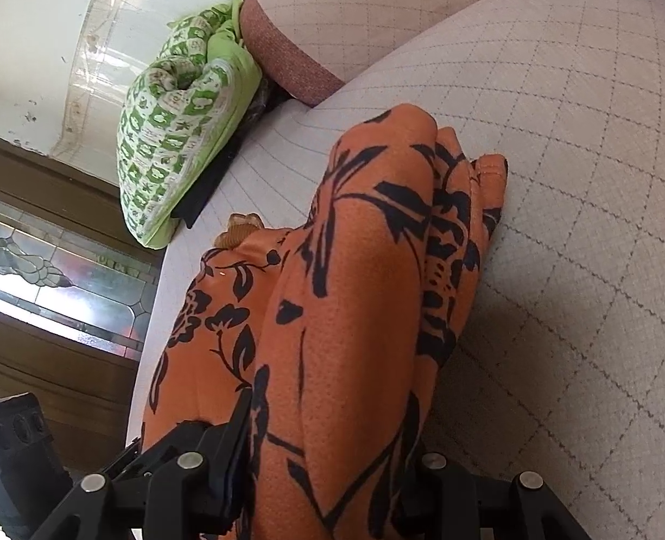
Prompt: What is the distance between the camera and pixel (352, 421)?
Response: approximately 6.1 centimeters

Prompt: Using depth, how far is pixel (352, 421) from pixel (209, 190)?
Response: approximately 62.3 centimeters

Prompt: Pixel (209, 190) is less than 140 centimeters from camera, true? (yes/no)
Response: yes

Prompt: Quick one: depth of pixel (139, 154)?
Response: approximately 49.1 centimeters

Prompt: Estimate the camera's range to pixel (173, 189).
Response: approximately 55.4 centimeters

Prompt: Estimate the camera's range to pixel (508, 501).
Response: approximately 6.2 centimeters

